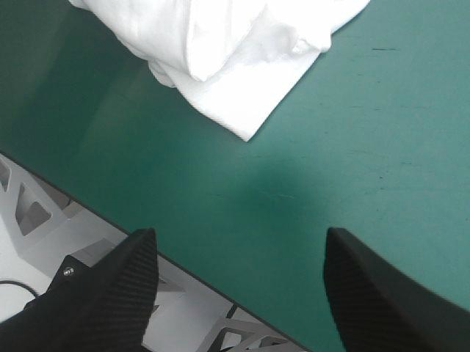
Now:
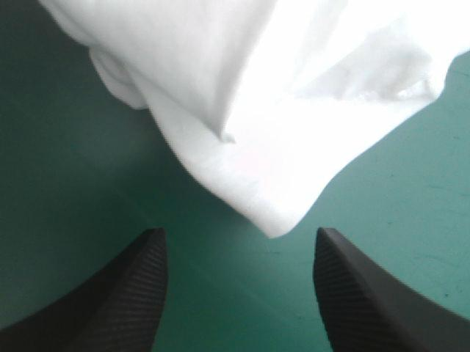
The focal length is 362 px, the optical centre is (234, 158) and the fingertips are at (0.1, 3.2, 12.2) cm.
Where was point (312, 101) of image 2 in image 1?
[254, 66]
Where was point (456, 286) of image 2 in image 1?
[386, 170]
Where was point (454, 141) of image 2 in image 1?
[359, 77]
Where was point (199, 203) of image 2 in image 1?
[207, 130]
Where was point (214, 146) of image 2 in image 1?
[200, 90]
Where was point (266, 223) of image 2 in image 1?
[240, 132]
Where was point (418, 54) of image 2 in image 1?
[288, 27]
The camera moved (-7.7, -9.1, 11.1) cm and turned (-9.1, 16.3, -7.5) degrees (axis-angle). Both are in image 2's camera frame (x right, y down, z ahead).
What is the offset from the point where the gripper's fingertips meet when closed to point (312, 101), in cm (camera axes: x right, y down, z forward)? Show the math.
Match in image 1: (254, 66)
Lens distortion: small
Without the rotation = (254, 66) rotated by (9.1, -16.3, 7.5) degrees = (165, -5)
Disparity in x = 165 - 312 = -147 px
Pixels from centre = 165 - 234 = -69 px
Depth = (focal length × move right - pixels from centre × move ahead) / disparity = (362 × (-7.7) - (-69) × 11.1) / (-147) = (-2787.4 - (-765.9)) / (-147) = -2021.5 / (-147) = 13.8 cm
Right of the camera = (x - centre x) × depth / focal length = (312 - 234) × 13.8 / 362 = 3.0 cm
Down from the camera = (y - centre y) × depth / focal length = (101 - 158) × 13.8 / 362 = -2.2 cm
From the fingertips = (right, down, depth) - fingertips = (3.0, -2.2, 13.8) - (0.1, 3.2, 12.2) = (2.9, -5.4, 1.6) cm
Would closing now pinch that exact spot? no
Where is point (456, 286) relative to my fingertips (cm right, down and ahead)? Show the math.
Match in image 1: (386, 170)
Lens distortion: small
Without the rotation = (386, 170) rotated by (9.1, -16.3, 7.5) degrees = (277, 125)
Disparity in x = 277 - 456 = -179 px
Pixels from centre = 277 - 234 = 43 px
Depth = (focal length × move right - pixels from centre × move ahead) / disparity = (362 × (-7.7) - 43 × 11.1) / (-179) = (-2787.4 - 477.3) / (-179) = -3264.7 / (-179) = 18.2 cm
Right of the camera = (x - centre x) × depth / focal length = (456 - 234) × 18.2 / 362 = 11.2 cm
Down from the camera = (y - centre y) × depth / focal length = (286 - 158) × 18.2 / 362 = 6.4 cm
From the fingertips = (right, down, depth) - fingertips = (11.2, 6.4, 18.2) - (0.1, 3.2, 12.2) = (11.1, 3.2, 6.0) cm
Would closing now pinch that exact spot? no
